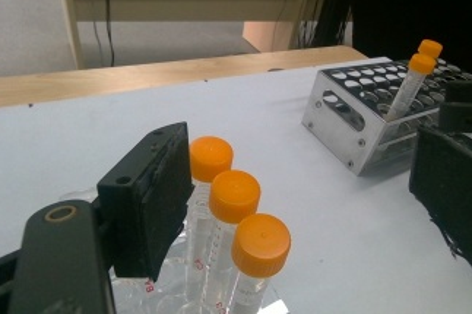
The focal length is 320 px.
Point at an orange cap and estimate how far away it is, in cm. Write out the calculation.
Location: (260, 244)
Edges: (251, 274), (270, 216)
Span in pixels = √((270 - 251)² + (274 - 216)²) = 61 px
True span ≈ 2.1 cm
Depth = focal length · true span / span in pixels = 320 · 2.1 / 61 = 11.0 cm
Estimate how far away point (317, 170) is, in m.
0.333
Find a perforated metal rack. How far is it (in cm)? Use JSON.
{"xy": [354, 91], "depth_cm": 32.8}
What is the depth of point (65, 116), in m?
0.324
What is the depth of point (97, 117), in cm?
33.2
